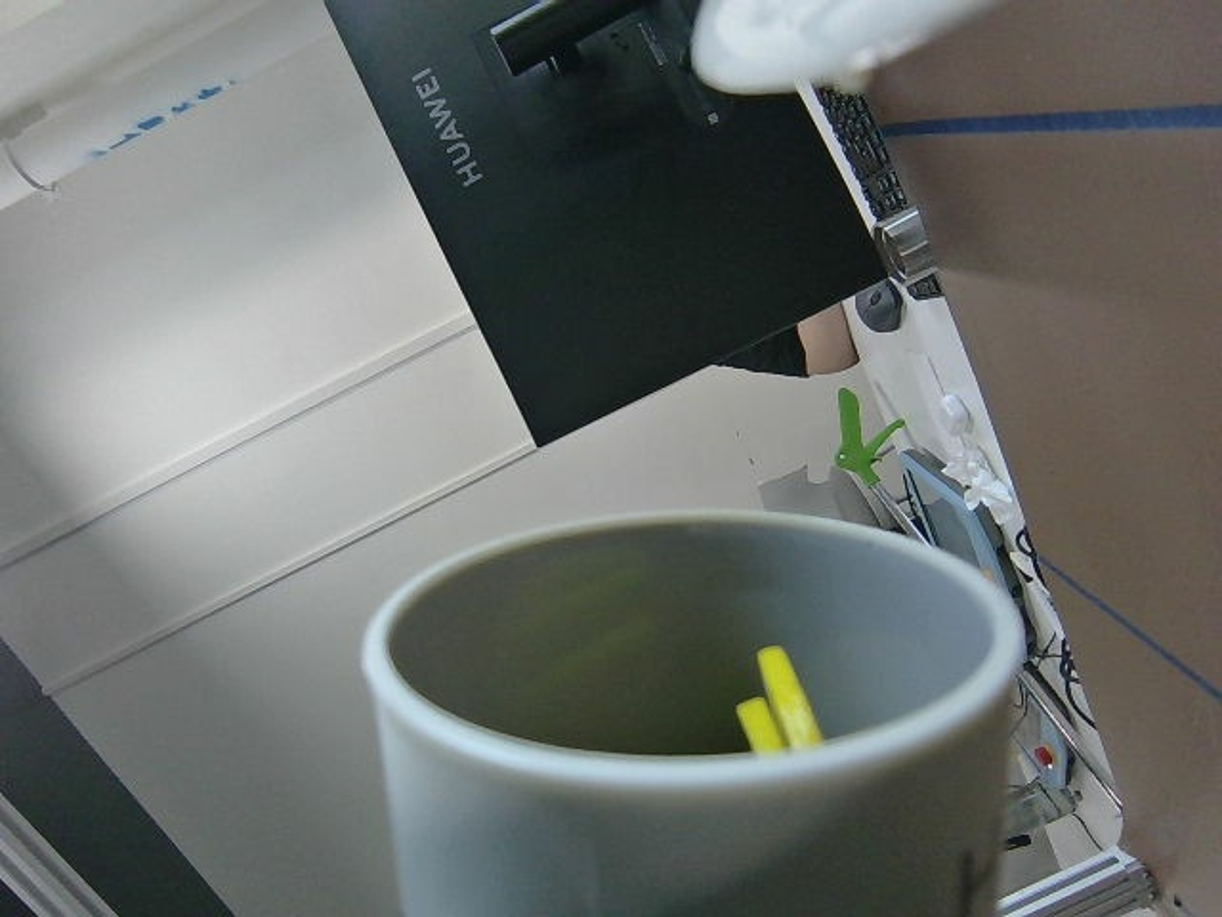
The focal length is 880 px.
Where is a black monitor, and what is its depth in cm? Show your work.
Location: (638, 220)
Opposite edges: (432, 223), (713, 90)
Apparent size = √((713 - 432)² + (223 - 90)²) = 311 px
True size ≈ 25.2 cm
Depth = focal length · true size / apparent size = 880 · 25.2 / 311 = 71.3 cm
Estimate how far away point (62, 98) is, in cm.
192.4
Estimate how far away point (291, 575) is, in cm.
274.8
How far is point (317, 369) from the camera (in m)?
2.592
